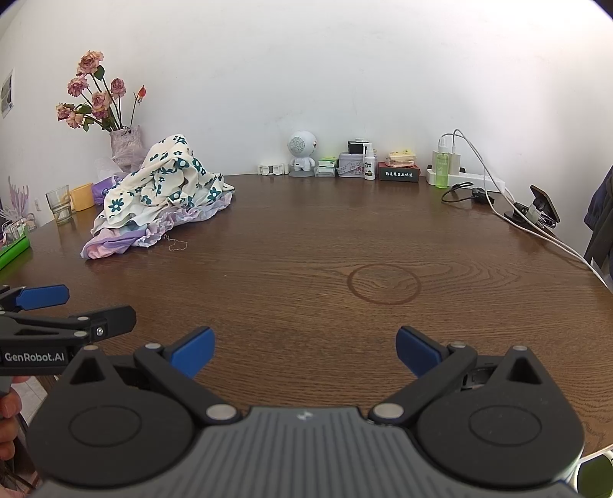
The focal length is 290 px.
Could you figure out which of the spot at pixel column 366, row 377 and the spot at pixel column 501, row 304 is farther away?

The spot at pixel column 501, row 304.

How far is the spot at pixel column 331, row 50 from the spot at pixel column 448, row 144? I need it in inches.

16.8 inches.

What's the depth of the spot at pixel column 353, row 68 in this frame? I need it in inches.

26.2 inches.

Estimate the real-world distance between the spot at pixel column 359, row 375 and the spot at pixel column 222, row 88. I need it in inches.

36.0 inches.

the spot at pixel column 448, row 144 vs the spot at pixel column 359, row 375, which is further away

The spot at pixel column 448, row 144.

